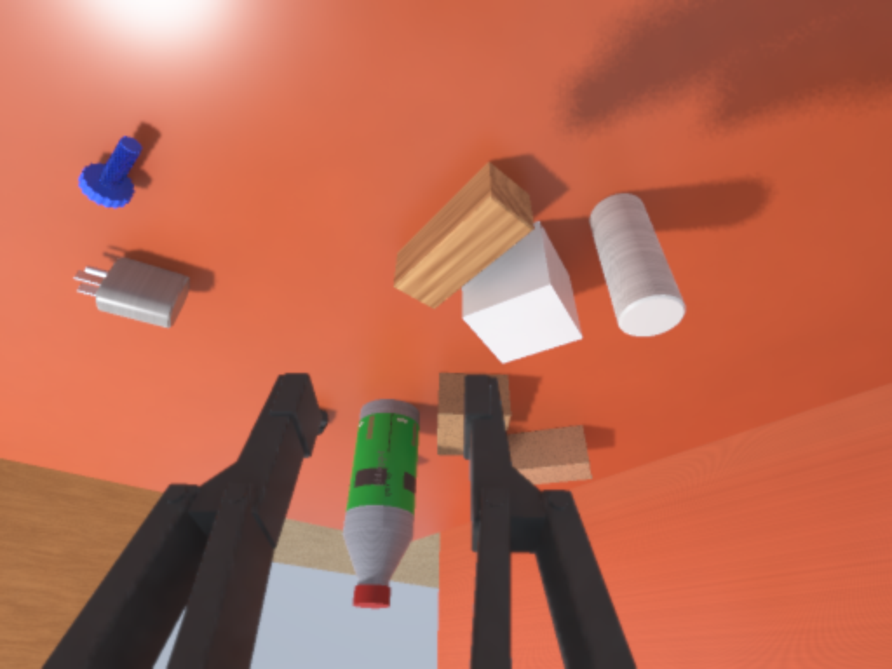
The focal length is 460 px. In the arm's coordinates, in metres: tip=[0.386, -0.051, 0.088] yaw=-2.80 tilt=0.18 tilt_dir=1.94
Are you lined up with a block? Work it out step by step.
Block: pixel (464, 237)
Going straight down, the gripper lands at: (415, 149)
Gap right in the picture ≈ 0.026 m
Gap up in the picture ≈ -0.032 m
Picture right, in the arm's axes = (cos(yaw), sin(yaw)) = (cos(-2.80), sin(-2.80)) = (-0.942, -0.335)
Picture up, in the arm's axes = (-sin(yaw), cos(yaw)) = (0.335, -0.942)
Move = gap right · picture right + gap up · picture up = 0.026 · (-0.942, -0.335) + (-0.032) · (0.335, -0.942) = (-0.035, 0.021) m
Goal = tip + move = (0.386, -0.051) + (-0.035, 0.021) = (0.351, -0.030) m
Length of the move = √((-0.035)² + 0.021²) = 0.041 m
Lined up (within 0.02 m)? 0.041 ≥ 0.02, so no
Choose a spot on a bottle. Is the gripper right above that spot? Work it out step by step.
Bottle: pixel (382, 497)
Going straight down, the gripper lands at: (415, 149)
Gap right in the picture ≈ -0.039 m
Gap up in the picture ≈ -0.261 m
Picture right, in the arm's axes = (cos(yaw), sin(yaw)) = (cos(-2.80), sin(-2.80)) = (-0.942, -0.335)
Picture up, in the arm's axes = (-sin(yaw), cos(yaw)) = (0.335, -0.942)
Move = gap right · picture right + gap up · picture up = -0.039 · (-0.942, -0.335) + (-0.261) · (0.335, -0.942) = (-0.051, 0.259) m
Goal = tip + move = (0.386, -0.051) + (-0.051, 0.259) = (0.335, 0.208) m
Length of the move = √((-0.051)² + 0.259²) = 0.264 m
Lined up (within 0.02 m)? 0.264 ≥ 0.02, so no
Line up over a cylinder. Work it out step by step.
Cylinder: pixel (635, 267)
Going straight down, the gripper lands at: (415, 149)
Gap right in the picture ≈ 0.109 m
Gap up in the picture ≈ -0.027 m
Picture right, in the arm's axes = (cos(yaw), sin(yaw)) = (cos(-2.80), sin(-2.80)) = (-0.942, -0.335)
Picture up, in the arm's axes = (-sin(yaw), cos(yaw)) = (0.335, -0.942)
Move = gap right · picture right + gap up · picture up = 0.109 · (-0.942, -0.335) + (-0.027) · (0.335, -0.942) = (-0.112, -0.011) m
Goal = tip + move = (0.386, -0.051) + (-0.112, -0.011) = (0.274, -0.062) m
Length of the move = √((-0.112)² + (-0.011)²) = 0.113 m
Lined up to begin with (within 0.02 m)? 0.113 ≥ 0.02, so no
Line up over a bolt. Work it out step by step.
Bolt: pixel (112, 176)
Going straight down, the gripper lands at: (415, 149)
Gap right in the picture ≈ -0.159 m
Gap up in the picture ≈ -0.006 m
Picture right, in the arm's axes = (cos(yaw), sin(yaw)) = (cos(-2.80), sin(-2.80)) = (-0.942, -0.335)
Picture up, in the arm's axes = (-sin(yaw), cos(yaw)) = (0.335, -0.942)
Move = gap right · picture right + gap up · picture up = -0.159 · (-0.942, -0.335) + (-0.006) · (0.335, -0.942) = (0.148, 0.059) m
Goal = tip + move = (0.386, -0.051) + (0.148, 0.059) = (0.534, 0.008) m
Length of the move = √(0.148² + 0.059²) = 0.159 m
Lined up to begin with (within 0.02 m)? 0.159 ≥ 0.02, so no
